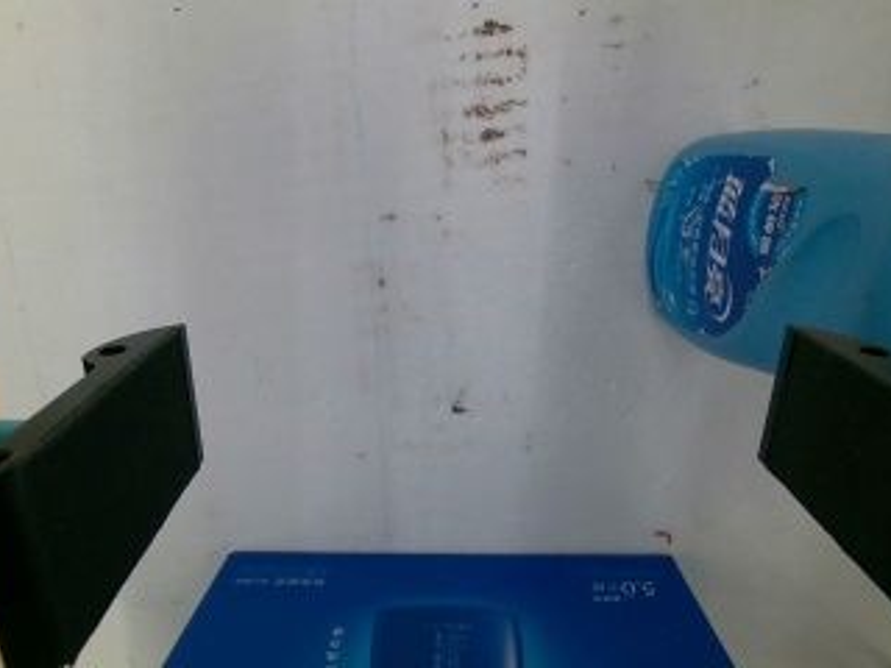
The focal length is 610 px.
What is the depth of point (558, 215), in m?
0.287
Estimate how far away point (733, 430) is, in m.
0.312
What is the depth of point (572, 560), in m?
0.325
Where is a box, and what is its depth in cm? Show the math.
Pixel: (302, 608)
Edges: (199, 609), (700, 609)
Size in the image = 700 − 199 = 501 px
Physical size ≈ 24.2 cm
Distance = focal length × physical size ÷ size in the image = 610 × 24.2 ÷ 501 = 29.5 cm
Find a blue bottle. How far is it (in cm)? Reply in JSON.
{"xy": [833, 229], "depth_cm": 15.5}
